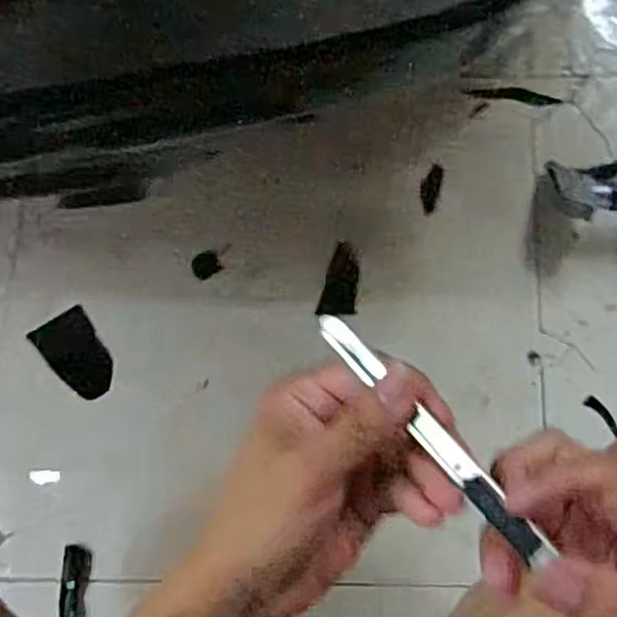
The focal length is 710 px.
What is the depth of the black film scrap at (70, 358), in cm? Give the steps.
Edges: (52, 318), (100, 397)
Real size ≈ 10.3 cm
Apparent size = √((100 - 52)² + (397 - 318)²) = 92 px
Distance from the camera = focal length × real size / apparent size = 710 × 10.3 / 92 = 79.5 cm
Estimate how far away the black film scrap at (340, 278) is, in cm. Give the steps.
Edges: (350, 243), (330, 315)
Real size ≈ 8.5 cm
Apparent size = √((350 - 330)² + (315 - 243)²) = 75 px
Distance from the camera = focal length × real size / apparent size = 710 × 8.5 / 75 = 80.5 cm
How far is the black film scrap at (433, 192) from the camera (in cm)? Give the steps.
Edges: (437, 163), (424, 214)
Real size ≈ 6.1 cm
Apparent size = √((437 - 424)² + (214 - 163)²) = 53 px
Distance from the camera = focal length × real size / apparent size = 710 × 6.1 / 53 = 81.7 cm
